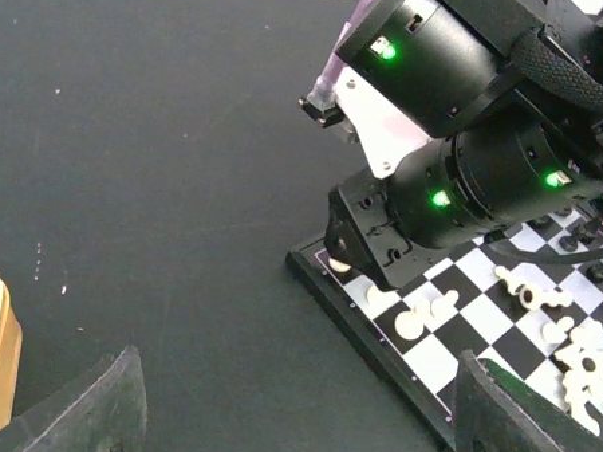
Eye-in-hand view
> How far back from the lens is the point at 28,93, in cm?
Its depth is about 45.1 cm.
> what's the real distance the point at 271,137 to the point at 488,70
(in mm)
Best guess: 309 mm.
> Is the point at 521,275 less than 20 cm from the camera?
No.
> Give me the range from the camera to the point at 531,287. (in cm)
Maybe 40.2 cm.
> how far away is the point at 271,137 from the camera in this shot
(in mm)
Around 485 mm.
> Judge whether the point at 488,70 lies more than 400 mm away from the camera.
No.
